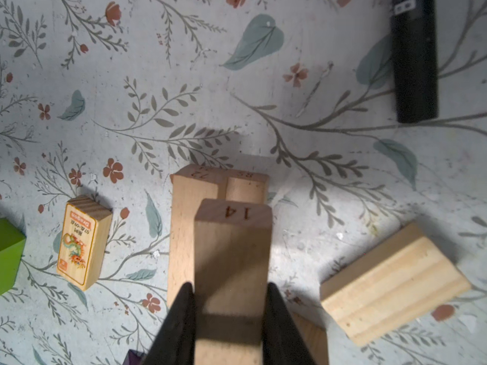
**Question:** Which way should a virtual pan shift the view, left or right, so that the grooved block at pixel <403, 277> drifts toward the centre?
**Answer:** Right.

**Question:** If this photo were cropped to just its left half, would most of the grooved block at pixel <403, 277> survive the crop?
**Answer:** No.

